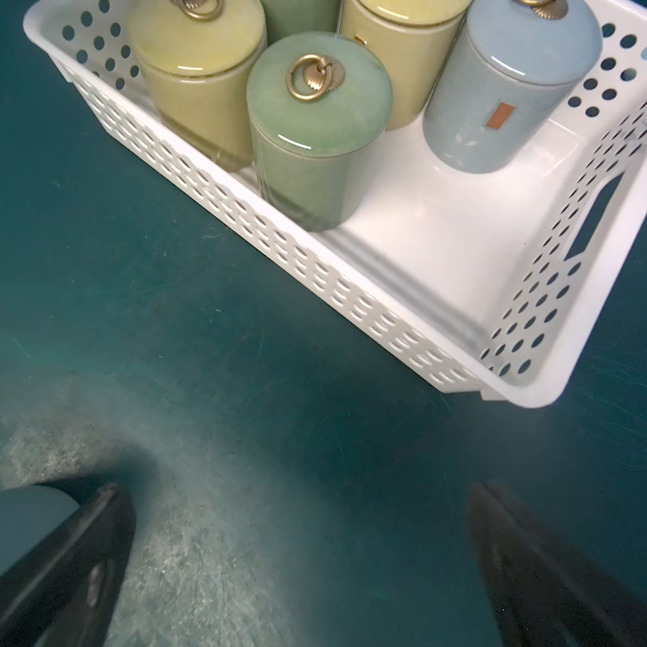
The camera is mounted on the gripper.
Which is positioned farther from the gripper's fingertips, the pale blue canister at (528, 46) or the green canister at (319, 95)?
Answer:
the pale blue canister
Imagine someone sliding the pale blue canister at (528, 46) over to the yellow canister at (198, 41). Right or left, in the image?
Answer:
left
Is it true that advancing the gripper 9.9 centimeters would make its fingertips overshoot the yellow canister at (198, 41)? Return a boolean.
Answer:
false
